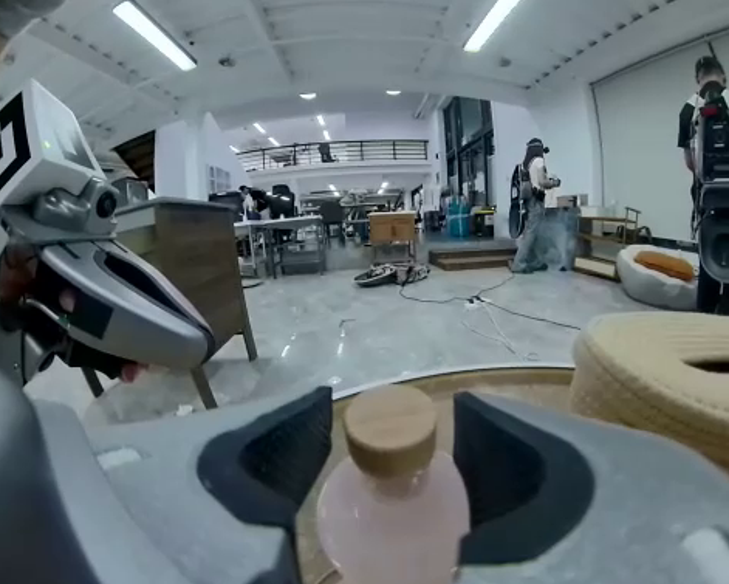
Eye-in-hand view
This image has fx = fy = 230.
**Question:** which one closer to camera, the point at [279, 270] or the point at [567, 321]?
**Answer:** point at [567, 321]

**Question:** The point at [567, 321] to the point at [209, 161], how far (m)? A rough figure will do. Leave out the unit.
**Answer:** 6.2

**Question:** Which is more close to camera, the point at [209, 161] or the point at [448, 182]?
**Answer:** point at [209, 161]

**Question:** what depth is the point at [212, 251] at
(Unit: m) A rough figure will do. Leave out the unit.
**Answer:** 0.9

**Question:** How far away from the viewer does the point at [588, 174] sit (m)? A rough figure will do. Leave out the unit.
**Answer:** 2.1

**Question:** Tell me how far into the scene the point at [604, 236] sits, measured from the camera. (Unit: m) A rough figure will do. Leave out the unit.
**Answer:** 2.0

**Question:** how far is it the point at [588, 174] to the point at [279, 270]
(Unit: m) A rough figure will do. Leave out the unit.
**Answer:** 4.7

